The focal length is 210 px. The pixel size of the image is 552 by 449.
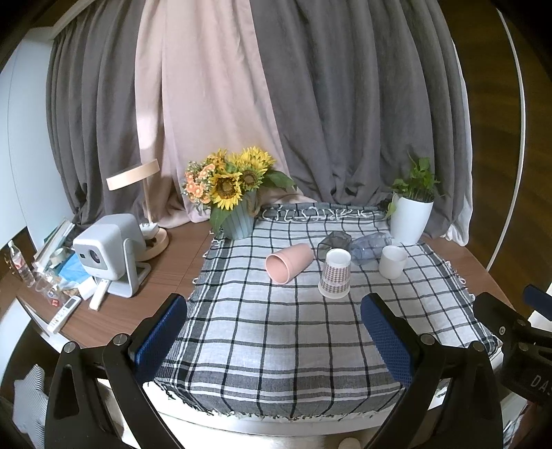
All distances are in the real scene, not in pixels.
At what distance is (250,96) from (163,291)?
599mm

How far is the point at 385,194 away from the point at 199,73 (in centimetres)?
77.7

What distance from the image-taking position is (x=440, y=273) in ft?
1.450

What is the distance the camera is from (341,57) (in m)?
0.445

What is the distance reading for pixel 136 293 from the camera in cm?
46.1

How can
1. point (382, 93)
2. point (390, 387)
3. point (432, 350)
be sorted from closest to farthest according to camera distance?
point (432, 350)
point (390, 387)
point (382, 93)

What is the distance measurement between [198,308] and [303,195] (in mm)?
546

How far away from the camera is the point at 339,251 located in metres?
0.420

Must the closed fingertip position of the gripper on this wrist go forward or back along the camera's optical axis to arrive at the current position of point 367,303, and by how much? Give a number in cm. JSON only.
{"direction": "back", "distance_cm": 2.9}

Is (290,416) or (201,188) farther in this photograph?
(201,188)

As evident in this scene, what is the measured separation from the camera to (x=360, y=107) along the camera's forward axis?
0.525 meters

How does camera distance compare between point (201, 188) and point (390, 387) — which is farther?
point (201, 188)

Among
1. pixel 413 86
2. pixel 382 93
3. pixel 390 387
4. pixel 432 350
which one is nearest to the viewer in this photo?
pixel 432 350

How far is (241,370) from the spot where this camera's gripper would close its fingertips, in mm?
260

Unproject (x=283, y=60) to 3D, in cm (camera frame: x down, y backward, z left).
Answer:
(-52.2, -48.1, -3.1)

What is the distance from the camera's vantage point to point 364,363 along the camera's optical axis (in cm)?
28.9

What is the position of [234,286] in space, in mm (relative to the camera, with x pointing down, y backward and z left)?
(121, -475, 90)

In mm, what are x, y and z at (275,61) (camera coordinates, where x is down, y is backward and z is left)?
(-537, -500, -6)

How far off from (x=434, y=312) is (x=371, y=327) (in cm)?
41.7

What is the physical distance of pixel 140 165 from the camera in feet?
1.557

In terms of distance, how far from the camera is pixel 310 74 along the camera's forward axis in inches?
19.37

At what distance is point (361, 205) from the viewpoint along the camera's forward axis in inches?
28.36

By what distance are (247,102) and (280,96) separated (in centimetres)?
11.2

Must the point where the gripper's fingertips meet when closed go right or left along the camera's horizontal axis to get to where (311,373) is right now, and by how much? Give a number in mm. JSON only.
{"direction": "right", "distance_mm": 61}

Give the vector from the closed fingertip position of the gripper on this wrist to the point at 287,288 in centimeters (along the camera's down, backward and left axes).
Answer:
(8.7, -33.5, -3.3)

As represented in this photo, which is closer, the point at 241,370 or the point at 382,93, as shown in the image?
the point at 241,370

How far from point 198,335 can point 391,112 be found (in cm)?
81.8
